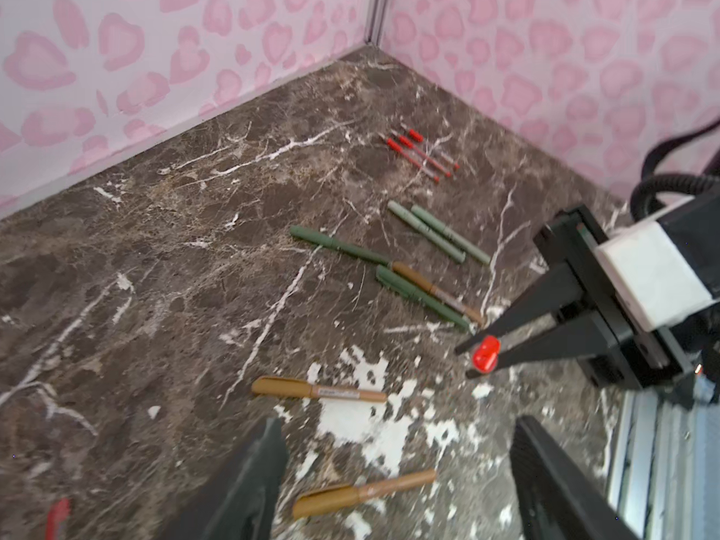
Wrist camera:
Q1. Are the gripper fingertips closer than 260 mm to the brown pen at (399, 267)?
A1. No

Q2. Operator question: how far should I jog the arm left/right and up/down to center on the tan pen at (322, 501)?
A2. 61 mm left, 265 mm down

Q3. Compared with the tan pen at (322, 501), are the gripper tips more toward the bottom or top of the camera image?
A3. Top

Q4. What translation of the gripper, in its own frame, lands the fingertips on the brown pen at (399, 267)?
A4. 11 mm right, 184 mm down, 360 mm forward

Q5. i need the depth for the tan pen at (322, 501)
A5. 329 mm

